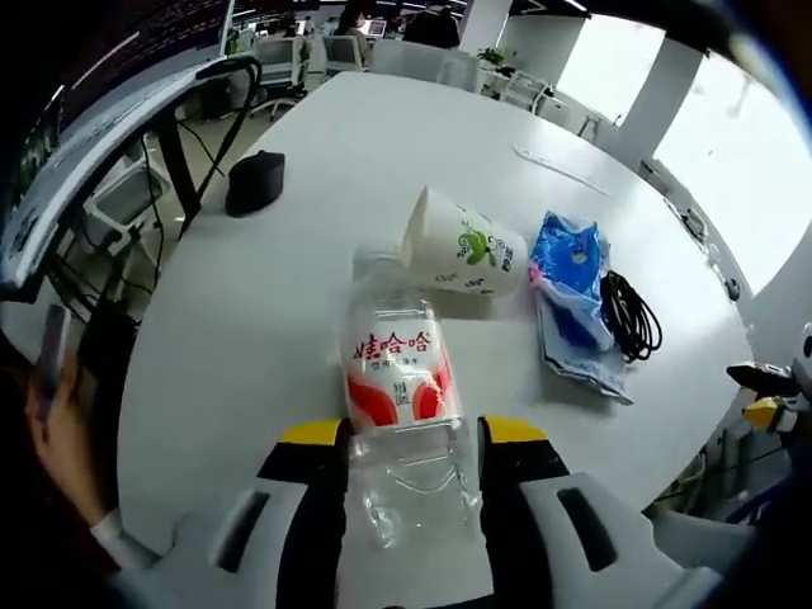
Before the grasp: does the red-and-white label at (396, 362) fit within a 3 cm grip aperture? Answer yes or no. No.
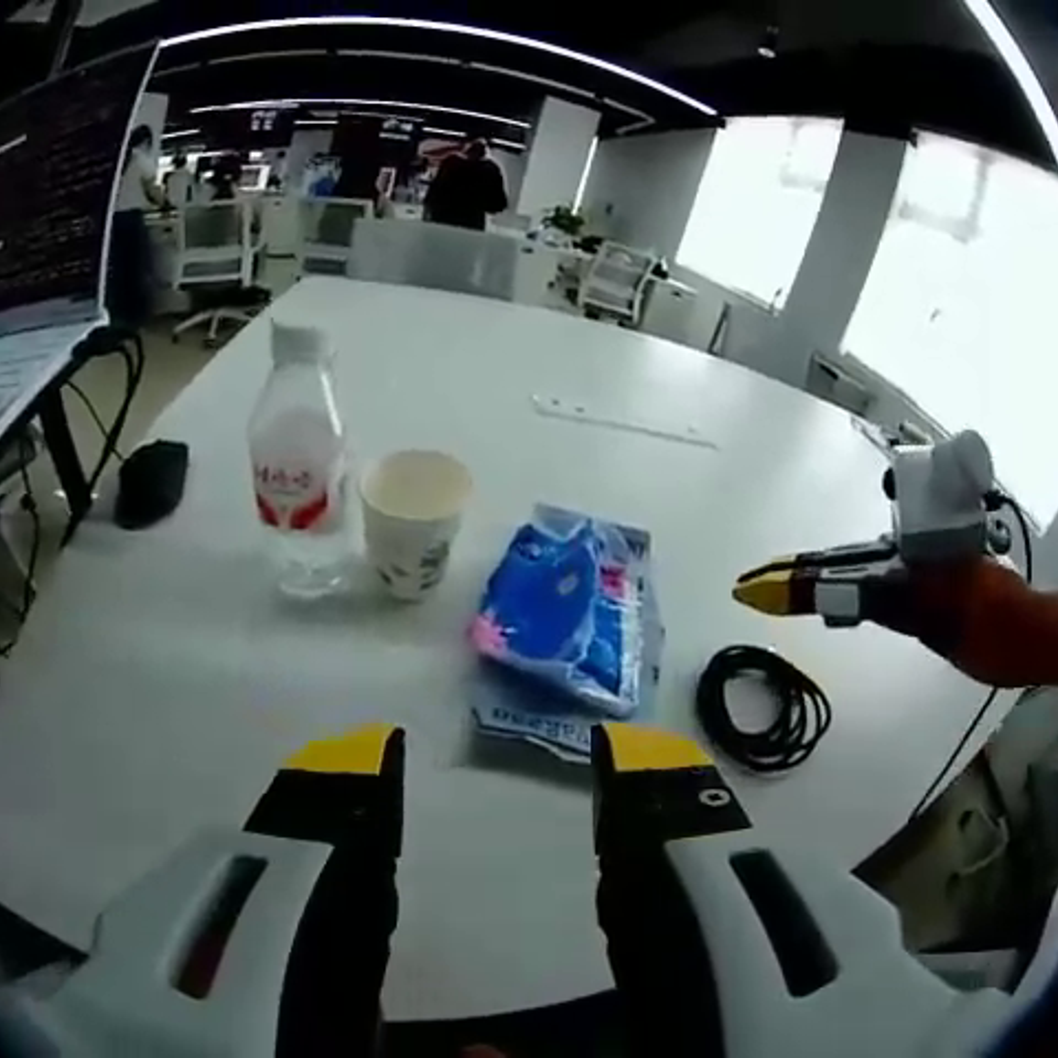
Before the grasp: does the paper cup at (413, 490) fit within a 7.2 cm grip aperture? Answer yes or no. Yes.
